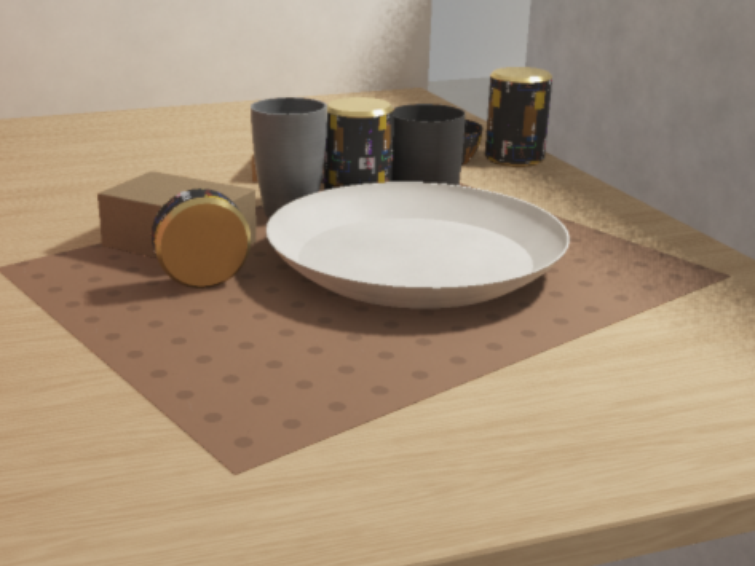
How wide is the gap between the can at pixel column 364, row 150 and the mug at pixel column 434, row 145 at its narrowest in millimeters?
approx. 8 mm

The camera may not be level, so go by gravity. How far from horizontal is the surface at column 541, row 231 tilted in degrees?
approx. 46 deg

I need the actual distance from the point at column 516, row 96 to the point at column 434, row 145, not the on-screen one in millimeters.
approx. 176 mm

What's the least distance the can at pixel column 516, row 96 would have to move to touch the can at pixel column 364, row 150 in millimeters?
approx. 191 mm

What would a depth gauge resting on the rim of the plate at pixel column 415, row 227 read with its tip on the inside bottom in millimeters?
approx. 29 mm

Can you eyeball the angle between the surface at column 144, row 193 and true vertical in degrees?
approx. 89 deg

